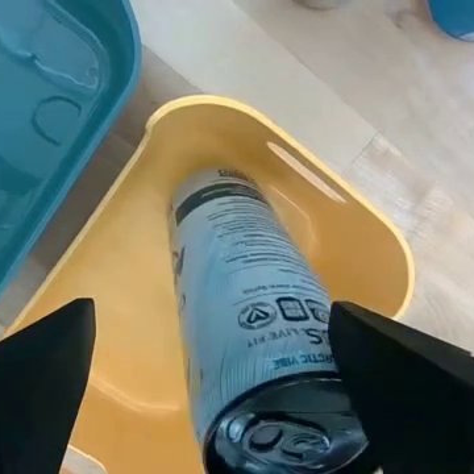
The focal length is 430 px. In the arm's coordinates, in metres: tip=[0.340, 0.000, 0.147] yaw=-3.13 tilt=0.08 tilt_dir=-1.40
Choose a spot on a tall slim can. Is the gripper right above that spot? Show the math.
Tall slim can: at (258, 316)
Spot straight below the gripper: (206, 256)
Gap right in the picture ≈ 0.013 m
Gap up in the picture ≈ -0.006 m
Picture right, in the arm's axes = (cos(yaw), sin(yaw)) = (cos(-3.13), sin(-3.13)) = (-1.000, -0.012)
Picture up, in the arm's axes = (-sin(yaw), cos(yaw)) = (0.012, -1.000)
Move = gap right × picture right + gap up × picture up = 0.013 × (-1.000, -0.012) + (-0.006) × (0.012, -1.000) = (-0.013, 0.006) m
Goal = tip + move = (0.340, 0.000) + (-0.013, 0.006) = (0.327, 0.006) m
Length of the move = √((-0.013)² + 0.006²) = 0.014 m
Lined up (within 0.02 m)? 0.014 < 0.02, so yes
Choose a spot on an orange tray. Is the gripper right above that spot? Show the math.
Orange tray: at (370, 237)
Spot straight below the gripper: (206, 256)
Gap right in the picture ≈ 0.080 m
Gap up in the picture ≈ -0.007 m, after correcting for the viewing angle (in raw pixels, the point is above the landing spot)
Picture right, in the arm's axes = (cos(yaw), sin(yaw)) = (cos(-3.13), sin(-3.13)) = (-1.000, -0.012)
Picture up, in the arm's axes = (-sin(yaw), cos(yaw)) = (0.012, -1.000)
Move = gap right × picture right + gap up × picture up = 0.080 × (-1.000, -0.012) + (-0.007) × (0.012, -1.000) = (-0.080, 0.006) m
Goal = tip + move = (0.340, 0.000) + (-0.080, 0.006) = (0.260, 0.006) m
Length of the move = √((-0.080)² + 0.006²) = 0.080 m
Lined up (within 0.02 m)? 0.080 ≥ 0.02, so no
